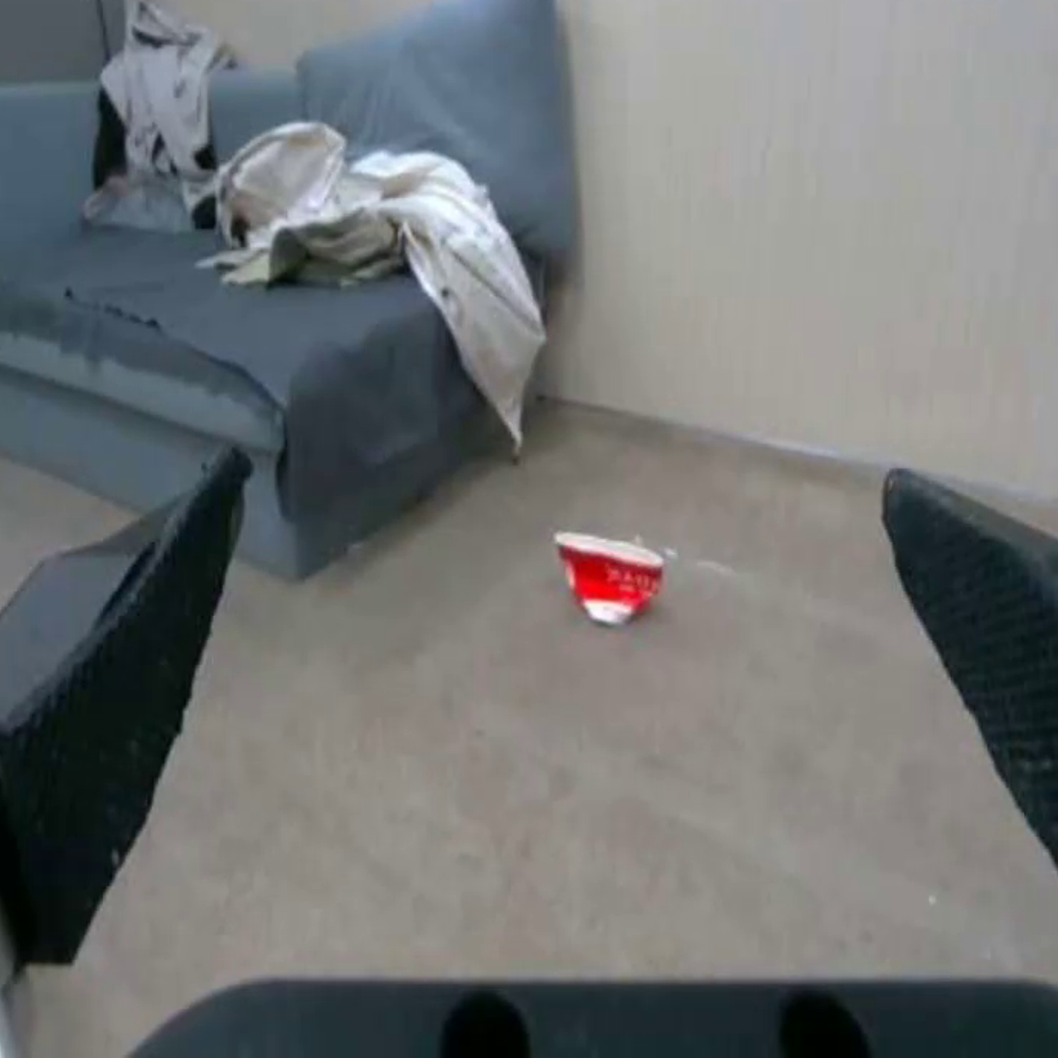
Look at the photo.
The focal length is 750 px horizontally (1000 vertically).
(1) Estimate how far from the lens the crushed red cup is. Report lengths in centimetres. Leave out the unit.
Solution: 104.4
